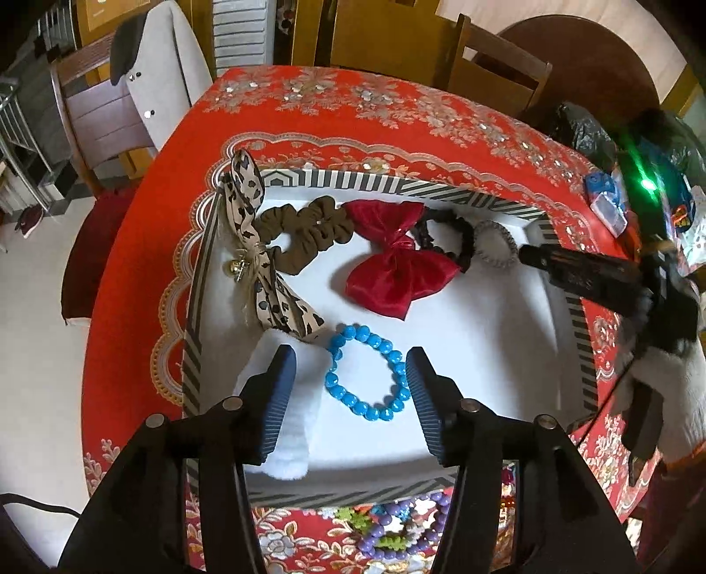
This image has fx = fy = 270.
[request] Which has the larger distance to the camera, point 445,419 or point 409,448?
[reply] point 409,448
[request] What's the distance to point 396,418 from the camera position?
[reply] 16.7 centimetres
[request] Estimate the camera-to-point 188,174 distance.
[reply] 22.1 centimetres
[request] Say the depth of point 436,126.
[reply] 32.5 centimetres
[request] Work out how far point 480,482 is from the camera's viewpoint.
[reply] 4.7 centimetres
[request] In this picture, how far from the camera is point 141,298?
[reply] 16.8 centimetres
